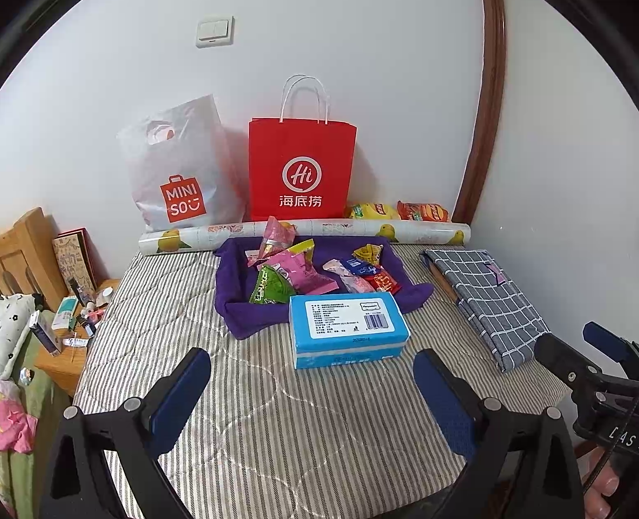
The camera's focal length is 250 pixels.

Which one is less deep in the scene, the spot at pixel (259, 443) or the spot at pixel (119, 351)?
Pretty sure it's the spot at pixel (259, 443).
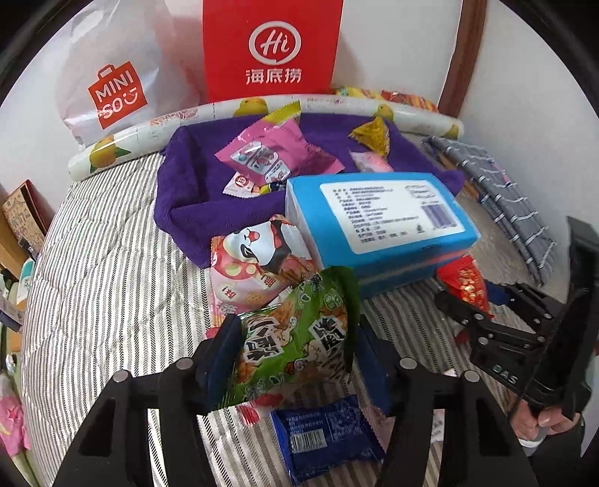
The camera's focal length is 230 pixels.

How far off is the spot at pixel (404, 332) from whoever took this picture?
The depth is 16.2 cm.
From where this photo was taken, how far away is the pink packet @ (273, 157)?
Depth: 20.2 cm.
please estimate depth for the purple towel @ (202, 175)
Maybe 23.9 cm.
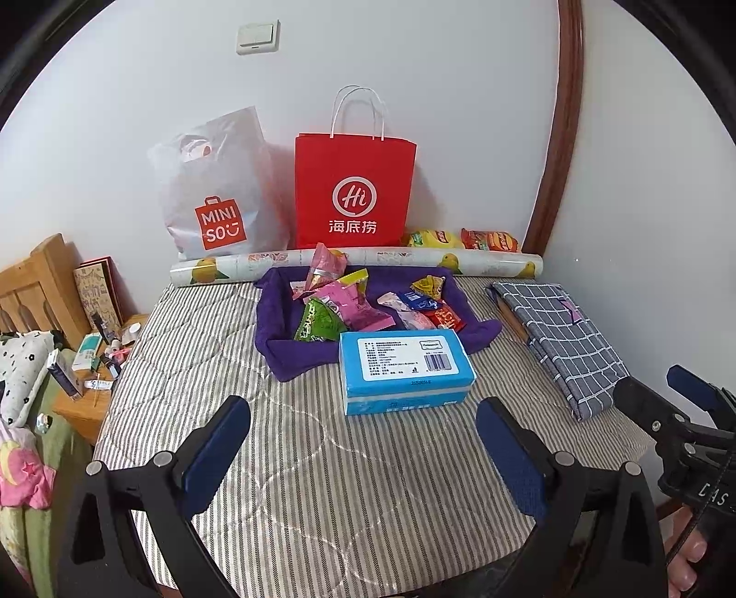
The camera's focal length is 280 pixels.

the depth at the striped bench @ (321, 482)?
That's 25.8 cm.
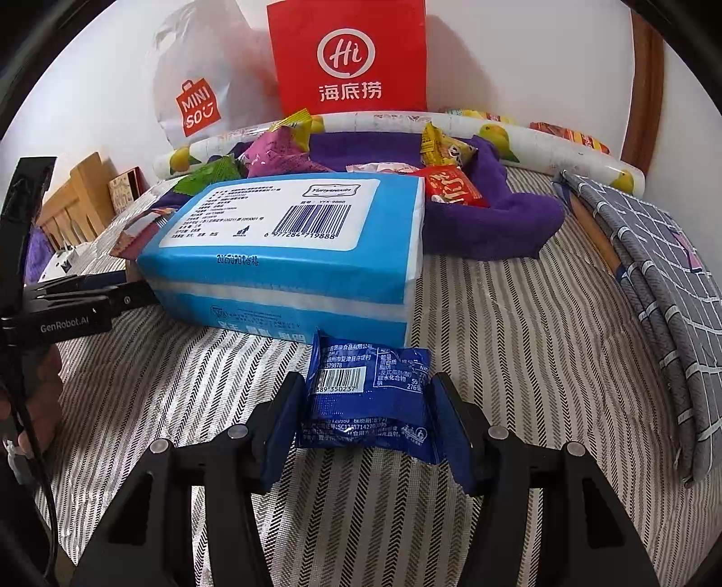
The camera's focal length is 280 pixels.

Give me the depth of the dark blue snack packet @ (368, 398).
The camera is 9.9 cm from the dark blue snack packet @ (368, 398).
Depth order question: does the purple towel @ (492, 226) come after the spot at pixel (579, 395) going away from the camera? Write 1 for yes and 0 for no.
1
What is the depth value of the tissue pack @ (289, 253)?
The camera is 10.2 cm from the tissue pack @ (289, 253).
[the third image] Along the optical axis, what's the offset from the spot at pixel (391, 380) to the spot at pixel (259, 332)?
The spot at pixel (259, 332) is 6.2 cm farther back.
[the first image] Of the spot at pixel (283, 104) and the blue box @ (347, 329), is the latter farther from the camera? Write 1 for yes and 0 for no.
0
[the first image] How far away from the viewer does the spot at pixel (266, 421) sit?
Close to 25.1 cm.
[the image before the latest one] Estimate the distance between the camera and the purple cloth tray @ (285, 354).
Somewhere near 35.6 cm.
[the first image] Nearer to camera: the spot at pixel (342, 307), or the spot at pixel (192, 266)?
The spot at pixel (342, 307), by the look of it.
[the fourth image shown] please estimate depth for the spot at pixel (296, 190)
It's 13.6 cm away.
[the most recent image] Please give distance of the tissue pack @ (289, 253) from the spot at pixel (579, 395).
The distance is about 15.8 cm.
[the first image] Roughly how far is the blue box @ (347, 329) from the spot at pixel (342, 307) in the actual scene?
They're about 4.1 cm apart.
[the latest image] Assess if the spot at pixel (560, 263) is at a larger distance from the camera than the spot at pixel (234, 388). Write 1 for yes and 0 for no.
1
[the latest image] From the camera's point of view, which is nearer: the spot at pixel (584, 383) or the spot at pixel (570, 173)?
Closer: the spot at pixel (584, 383)
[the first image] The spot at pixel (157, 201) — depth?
About 46.3 cm.
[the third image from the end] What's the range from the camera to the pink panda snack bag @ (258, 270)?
13.7 cm, roughly.
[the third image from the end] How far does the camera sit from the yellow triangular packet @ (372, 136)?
It's about 28.6 cm away.
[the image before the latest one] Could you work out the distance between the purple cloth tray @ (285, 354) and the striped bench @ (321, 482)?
About 16.9 cm apart.
